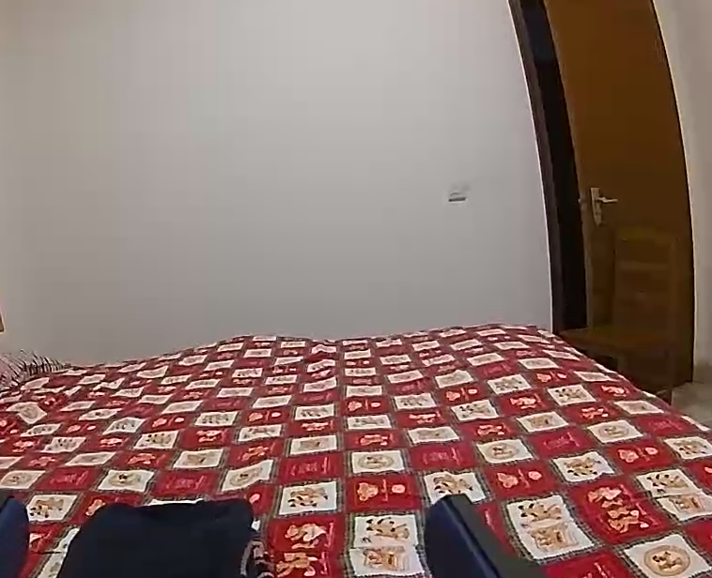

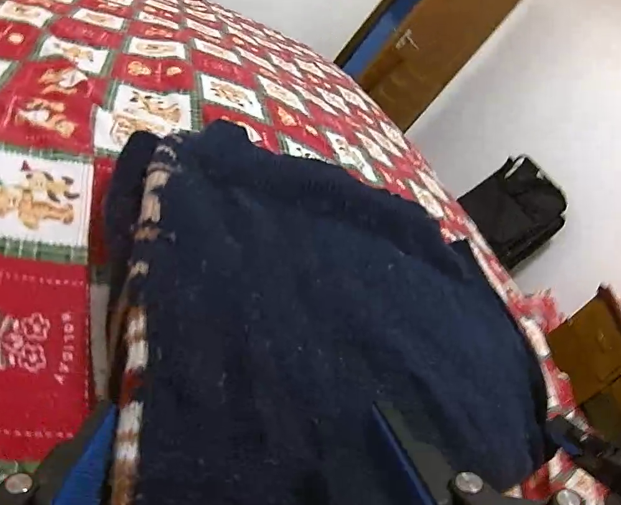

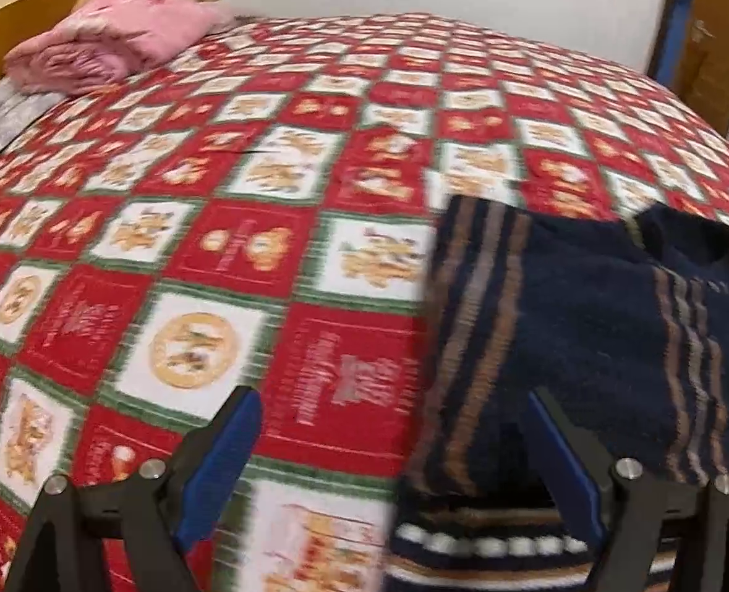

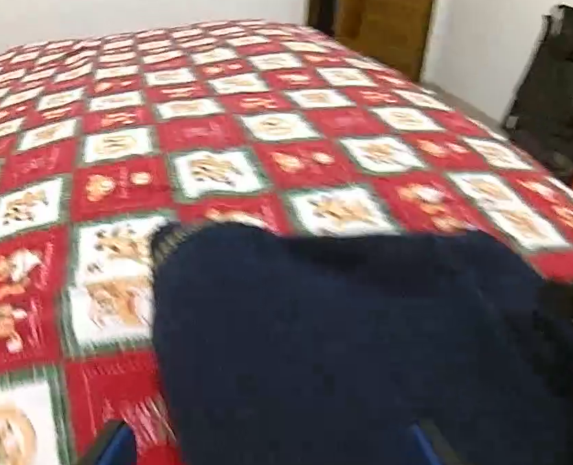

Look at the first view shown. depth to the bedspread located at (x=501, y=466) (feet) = 2.5
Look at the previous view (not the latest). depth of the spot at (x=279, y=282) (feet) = 0.8
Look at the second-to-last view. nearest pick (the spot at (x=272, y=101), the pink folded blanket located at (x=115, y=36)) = spot at (x=272, y=101)
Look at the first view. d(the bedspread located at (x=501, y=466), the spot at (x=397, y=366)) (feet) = 2.1
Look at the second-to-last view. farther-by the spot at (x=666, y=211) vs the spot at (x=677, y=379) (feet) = 0.3
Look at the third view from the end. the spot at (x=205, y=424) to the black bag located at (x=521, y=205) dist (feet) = 7.5
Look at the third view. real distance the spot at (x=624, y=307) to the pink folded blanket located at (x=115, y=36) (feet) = 3.3
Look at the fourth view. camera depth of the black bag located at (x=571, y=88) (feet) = 4.9
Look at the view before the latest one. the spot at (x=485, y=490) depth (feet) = 0.4
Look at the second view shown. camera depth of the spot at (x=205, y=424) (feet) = 0.3
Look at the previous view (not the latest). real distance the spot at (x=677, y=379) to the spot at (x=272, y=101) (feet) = 1.7
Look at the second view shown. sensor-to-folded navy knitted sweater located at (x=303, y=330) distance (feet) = 0.6
